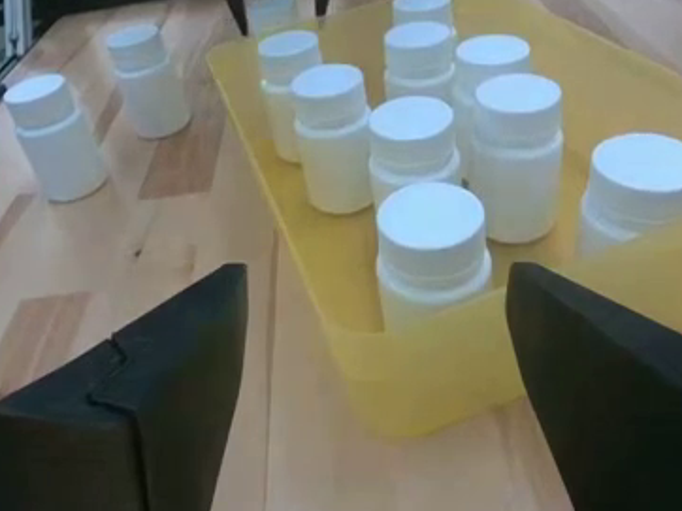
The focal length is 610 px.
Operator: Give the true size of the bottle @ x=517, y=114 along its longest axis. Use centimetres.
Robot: 7.6 cm
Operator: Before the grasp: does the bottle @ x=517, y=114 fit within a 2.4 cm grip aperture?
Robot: no
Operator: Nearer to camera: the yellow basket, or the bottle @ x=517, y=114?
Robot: the yellow basket
